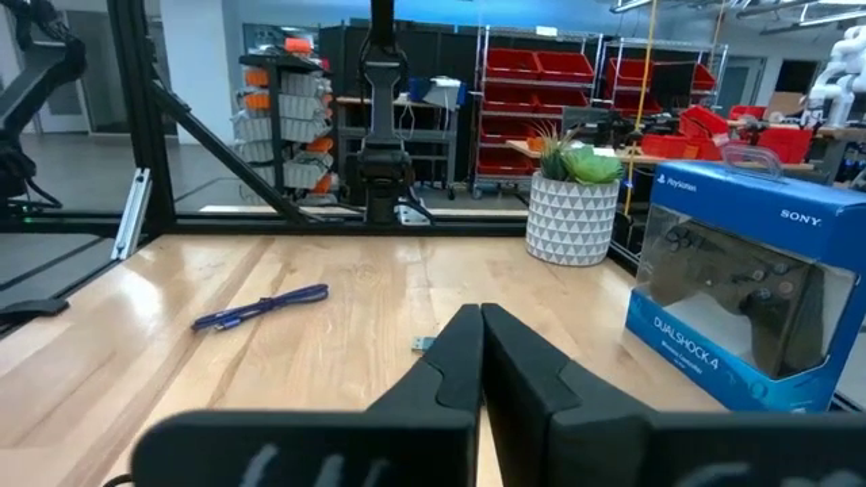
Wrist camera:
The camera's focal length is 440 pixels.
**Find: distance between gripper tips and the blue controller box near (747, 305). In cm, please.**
approximately 34.3 centimetres

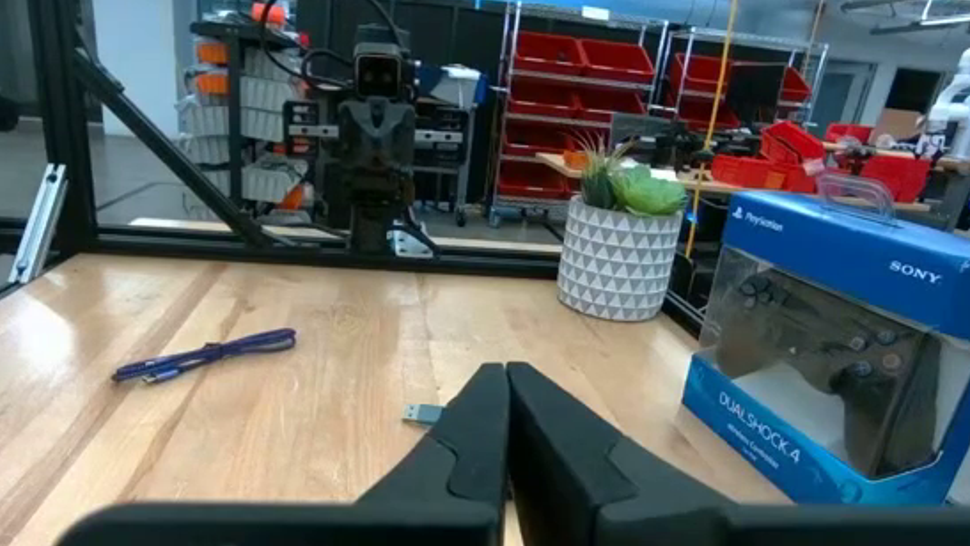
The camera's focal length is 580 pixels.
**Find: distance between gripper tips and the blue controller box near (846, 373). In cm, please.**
approximately 33.9 centimetres

